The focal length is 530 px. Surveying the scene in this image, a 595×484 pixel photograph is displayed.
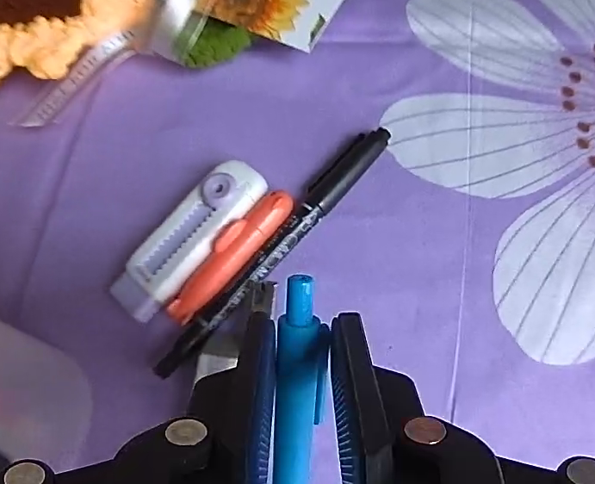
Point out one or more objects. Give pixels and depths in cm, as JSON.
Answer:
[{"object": "counter", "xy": [478, 311], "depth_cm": 19.3}]

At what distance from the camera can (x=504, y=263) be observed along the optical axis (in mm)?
198

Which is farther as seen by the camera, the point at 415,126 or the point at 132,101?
the point at 132,101

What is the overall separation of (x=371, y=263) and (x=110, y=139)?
0.481ft

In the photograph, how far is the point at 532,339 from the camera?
0.185 meters

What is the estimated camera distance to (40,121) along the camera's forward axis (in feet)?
0.838

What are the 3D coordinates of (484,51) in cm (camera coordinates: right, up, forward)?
(9.2, 9.2, 23.6)

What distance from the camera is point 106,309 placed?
0.221m

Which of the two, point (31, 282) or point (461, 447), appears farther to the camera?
point (31, 282)

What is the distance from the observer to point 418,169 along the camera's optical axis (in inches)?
8.66

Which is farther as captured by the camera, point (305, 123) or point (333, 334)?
point (305, 123)

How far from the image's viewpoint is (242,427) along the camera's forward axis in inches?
3.33

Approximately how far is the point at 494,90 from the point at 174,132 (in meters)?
0.155

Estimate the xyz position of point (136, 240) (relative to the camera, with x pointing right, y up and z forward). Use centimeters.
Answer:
(-7.2, 0.0, 23.1)

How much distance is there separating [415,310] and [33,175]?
20.5cm

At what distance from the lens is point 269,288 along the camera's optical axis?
0.203 metres

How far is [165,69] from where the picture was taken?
10.52 inches

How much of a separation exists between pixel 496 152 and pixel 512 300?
0.066 m
